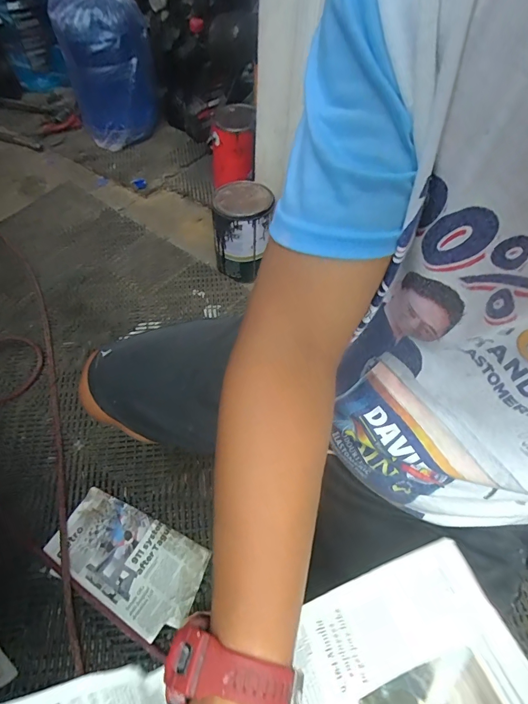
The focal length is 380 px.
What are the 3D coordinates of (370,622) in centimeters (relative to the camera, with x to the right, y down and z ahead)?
(8.7, 22.4, 29.6)

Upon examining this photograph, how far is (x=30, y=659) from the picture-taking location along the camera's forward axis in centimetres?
57.2

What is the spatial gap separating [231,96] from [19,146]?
32.87 inches

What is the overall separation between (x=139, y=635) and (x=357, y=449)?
532 mm

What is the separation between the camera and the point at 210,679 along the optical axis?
0.599ft

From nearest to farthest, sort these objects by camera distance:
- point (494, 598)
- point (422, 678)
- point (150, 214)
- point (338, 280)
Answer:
point (338, 280), point (422, 678), point (494, 598), point (150, 214)

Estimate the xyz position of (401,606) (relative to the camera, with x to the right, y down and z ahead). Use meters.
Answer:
(0.115, 0.216, 0.307)

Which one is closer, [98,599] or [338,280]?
[338,280]

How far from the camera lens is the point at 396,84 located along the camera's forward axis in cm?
20.3

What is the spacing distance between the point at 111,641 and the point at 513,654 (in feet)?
2.028

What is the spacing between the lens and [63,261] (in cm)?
111.0

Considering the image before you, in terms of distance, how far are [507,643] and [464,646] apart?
3.1cm

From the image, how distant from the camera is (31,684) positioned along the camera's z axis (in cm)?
55.0

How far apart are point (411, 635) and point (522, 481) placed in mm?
153

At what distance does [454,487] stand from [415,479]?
0.033m

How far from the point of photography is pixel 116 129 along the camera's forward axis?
4.622 ft

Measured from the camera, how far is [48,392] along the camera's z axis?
0.864m

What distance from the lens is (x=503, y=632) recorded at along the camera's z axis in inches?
11.33

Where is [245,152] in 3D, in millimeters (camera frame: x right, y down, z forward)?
(-62, -599, 1246)

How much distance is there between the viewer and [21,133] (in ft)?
5.051

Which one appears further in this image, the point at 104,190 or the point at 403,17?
the point at 104,190

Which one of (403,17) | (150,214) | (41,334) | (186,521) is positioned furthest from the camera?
(150,214)

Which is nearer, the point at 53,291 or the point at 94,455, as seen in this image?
the point at 94,455
